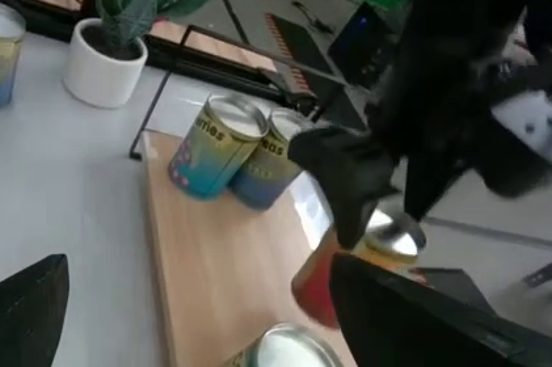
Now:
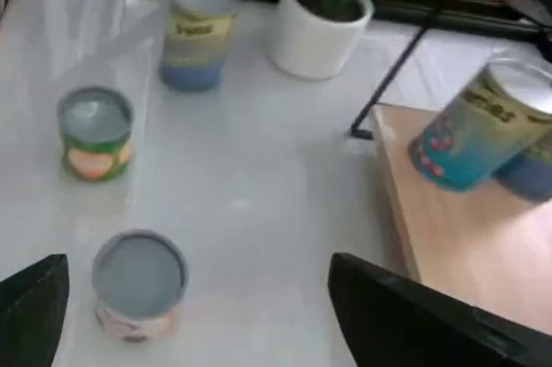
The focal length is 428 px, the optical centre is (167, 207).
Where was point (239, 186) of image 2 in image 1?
[19, 193]
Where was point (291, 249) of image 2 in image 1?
[62, 248]
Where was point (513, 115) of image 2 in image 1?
[223, 135]
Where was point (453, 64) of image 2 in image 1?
hidden
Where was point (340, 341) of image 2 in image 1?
[98, 324]
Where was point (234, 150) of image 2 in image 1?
[19, 161]
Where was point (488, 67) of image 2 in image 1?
[209, 100]
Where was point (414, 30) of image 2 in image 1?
[194, 82]
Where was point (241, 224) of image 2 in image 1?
[17, 225]
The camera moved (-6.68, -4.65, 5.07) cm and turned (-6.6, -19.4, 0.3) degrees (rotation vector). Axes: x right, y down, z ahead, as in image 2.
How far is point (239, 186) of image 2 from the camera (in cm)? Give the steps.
Same point in image 1: (19, 193)
Lens distortion: small
Without the rotation = (19, 193) rotated by (6.6, 19.4, -0.3) degrees = (169, 145)
Shift in x = 169 - 239 = -70 px
Pixels from centre = 169 - 167 = 2 px
Depth = (focal length · move right - pixels from centre · move ahead) / shift = (428 · (-6.68) - 2 · 5.07) / (-70) = (-2859.04 - 10.14) / (-70) = -2869.18 / (-70) = 41.0 cm
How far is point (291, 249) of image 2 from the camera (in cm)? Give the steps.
Same point in image 1: (62, 248)
Lens distortion: small
Without the rotation = (62, 248) rotated by (6.6, 19.4, -0.3) degrees = (209, 198)
Shift in x = 209 - 291 = -82 px
Pixels from centre = 209 - 167 = 42 px
Depth = (focal length · move right - pixels from centre · move ahead) / shift = (428 · (-6.68) - 42 · 5.07) / (-82) = (-2859.04 - 212.94) / (-82) = -3071.98 / (-82) = 37.5 cm
